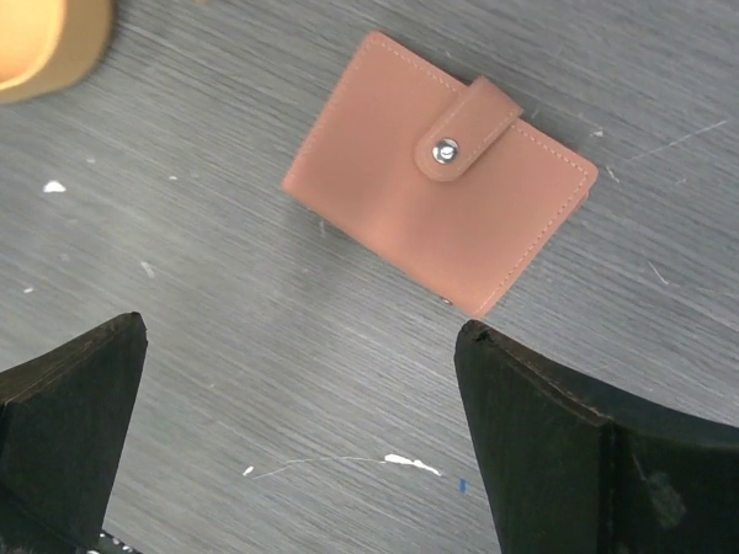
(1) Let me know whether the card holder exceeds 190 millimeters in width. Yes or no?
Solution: No
